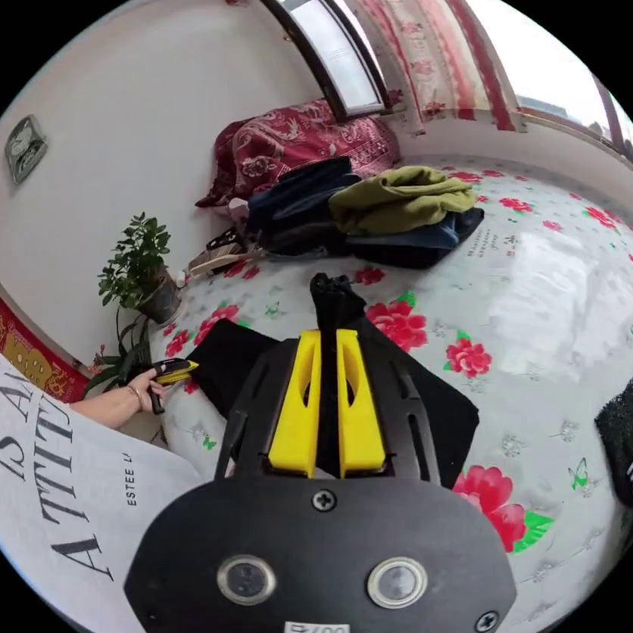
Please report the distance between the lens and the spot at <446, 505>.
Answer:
Roughly 3.5cm.
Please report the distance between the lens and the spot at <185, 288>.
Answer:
Roughly 117.9cm.
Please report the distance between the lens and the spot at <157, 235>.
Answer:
Roughly 73.9cm.
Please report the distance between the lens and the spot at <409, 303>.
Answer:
Roughly 48.3cm.
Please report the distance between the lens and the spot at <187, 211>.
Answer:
Roughly 119.0cm.
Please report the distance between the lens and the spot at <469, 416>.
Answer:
Roughly 26.7cm.
